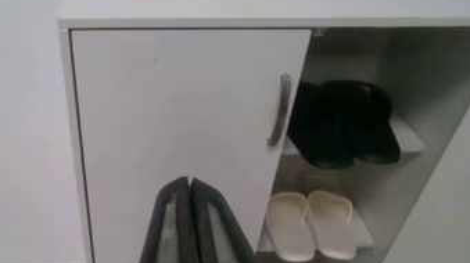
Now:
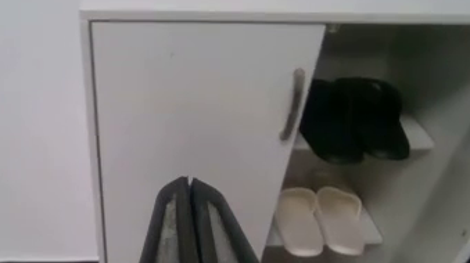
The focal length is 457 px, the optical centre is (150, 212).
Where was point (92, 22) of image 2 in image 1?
[72, 31]
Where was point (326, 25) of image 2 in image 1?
[312, 30]
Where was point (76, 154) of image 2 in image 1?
[64, 161]
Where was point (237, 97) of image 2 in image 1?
[223, 103]
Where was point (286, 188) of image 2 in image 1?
[276, 193]
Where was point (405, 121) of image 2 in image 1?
[395, 123]
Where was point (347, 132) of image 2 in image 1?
[336, 135]
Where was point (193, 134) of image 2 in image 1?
[179, 142]
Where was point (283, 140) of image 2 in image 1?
[271, 146]
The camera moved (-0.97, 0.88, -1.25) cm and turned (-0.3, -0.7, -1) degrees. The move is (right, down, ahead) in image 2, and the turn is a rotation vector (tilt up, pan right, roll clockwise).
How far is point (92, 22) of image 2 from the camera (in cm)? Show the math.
Match in image 1: (72, 31)
Lens distortion: small
Without the rotation = (72, 31) rotated by (0.3, 0.7, 1) degrees = (81, 27)
Disparity in x = 81 - 92 = -11 px
Pixels from centre = 81 - 150 = -69 px
Depth = (focal length · move right - pixels from centre · move ahead) / disparity = (457 · (-0.97) - (-69) · (-1.25)) / (-11) = (-443.29 - 86.25) / (-11) = -529.54 / (-11) = 48.1 cm
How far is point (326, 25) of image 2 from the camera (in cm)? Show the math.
Match in image 1: (312, 30)
Lens distortion: small
Without the rotation = (312, 30) rotated by (0.3, 0.7, 1) degrees = (322, 29)
Disparity in x = 322 - 326 = -4 px, too small to triangulate
Depth by eye ≈ 51.4 cm
